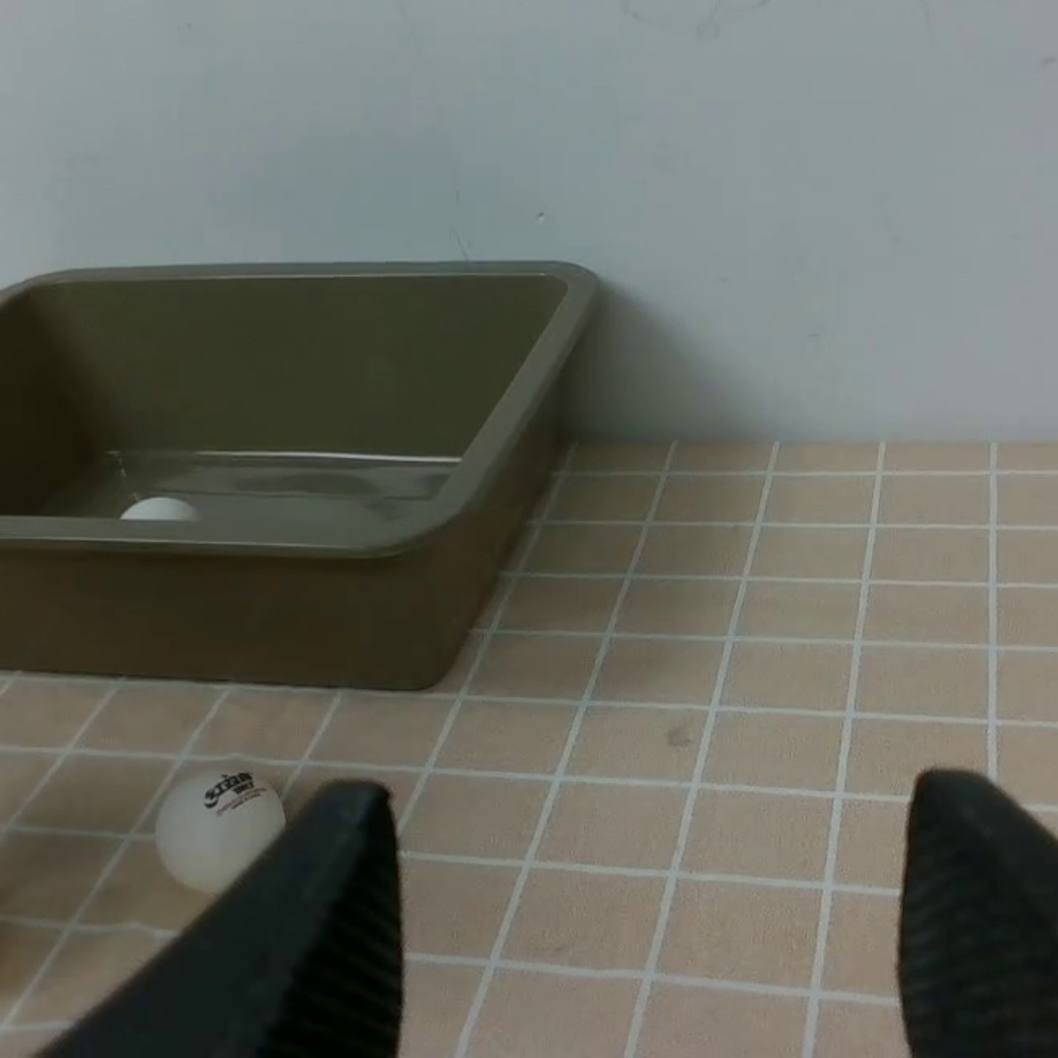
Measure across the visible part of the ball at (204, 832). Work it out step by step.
True size: about 3.8 cm
Edge pixels: (167, 870), (256, 781)
Size in pixels = sqrt((256 - 167)^2 + (870 - 781)^2) = 126 px
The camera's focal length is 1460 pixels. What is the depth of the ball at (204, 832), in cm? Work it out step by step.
Distance = focal length * true size / size in pixels = 1460 * 3.8 / 126 = 44.0 cm
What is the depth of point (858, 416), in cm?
67.3
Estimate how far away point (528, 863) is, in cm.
47.6
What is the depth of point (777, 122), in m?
0.605
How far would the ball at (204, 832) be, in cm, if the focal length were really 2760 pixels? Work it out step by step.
Distance = focal length * true size / size in pixels = 2760 * 3.8 / 126 = 83.2 cm
